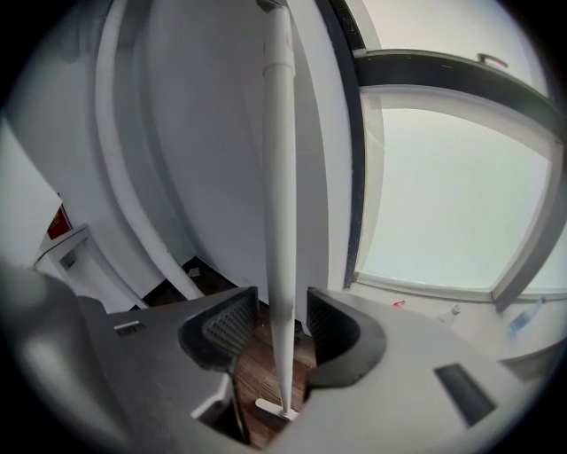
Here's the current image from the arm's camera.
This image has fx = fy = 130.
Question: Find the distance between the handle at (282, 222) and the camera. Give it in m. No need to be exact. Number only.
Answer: 0.07

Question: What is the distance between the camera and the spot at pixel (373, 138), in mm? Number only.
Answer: 318

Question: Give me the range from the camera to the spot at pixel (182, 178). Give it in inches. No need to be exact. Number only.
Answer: 16

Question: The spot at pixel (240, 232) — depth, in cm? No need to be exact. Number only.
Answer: 34

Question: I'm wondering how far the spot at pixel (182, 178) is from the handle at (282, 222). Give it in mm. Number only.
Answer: 527

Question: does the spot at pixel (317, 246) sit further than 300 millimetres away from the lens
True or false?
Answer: False

